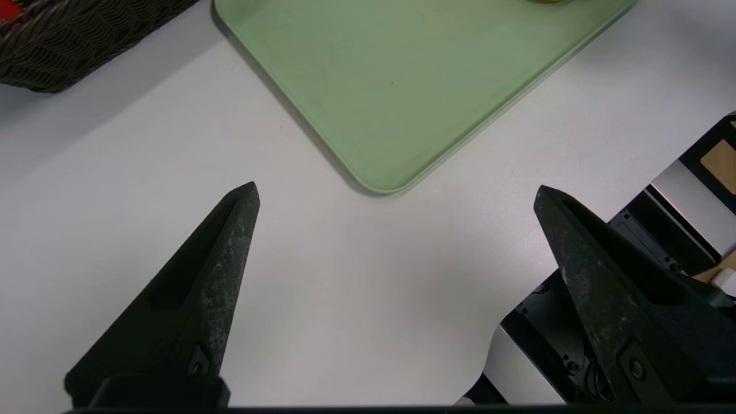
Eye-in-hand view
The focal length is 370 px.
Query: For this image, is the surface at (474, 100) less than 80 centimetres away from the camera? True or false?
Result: True.
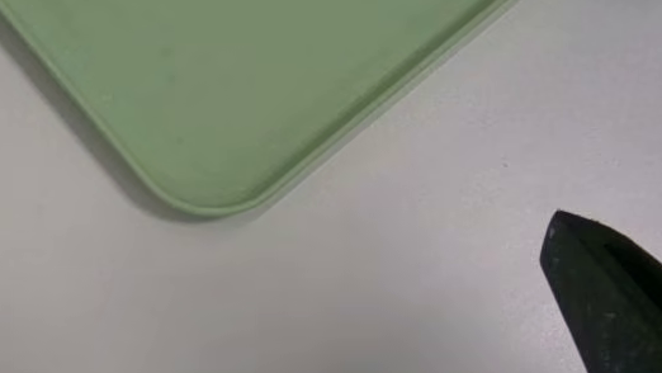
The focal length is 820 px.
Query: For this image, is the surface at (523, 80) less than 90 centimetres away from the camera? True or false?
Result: True.
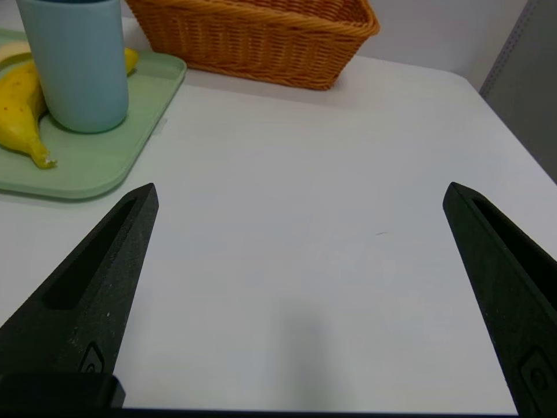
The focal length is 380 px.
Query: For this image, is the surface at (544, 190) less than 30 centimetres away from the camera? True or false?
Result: False.
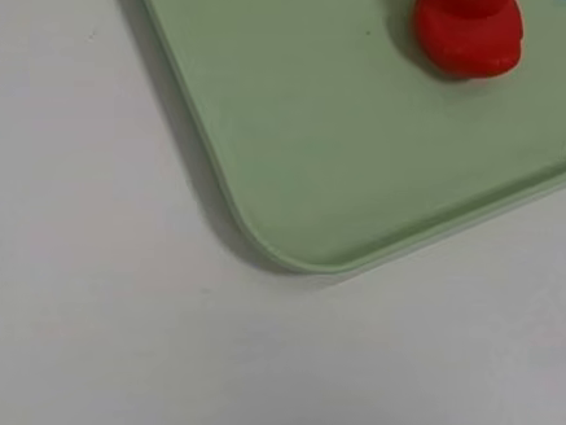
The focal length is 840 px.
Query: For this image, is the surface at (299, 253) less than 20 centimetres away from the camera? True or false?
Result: False.
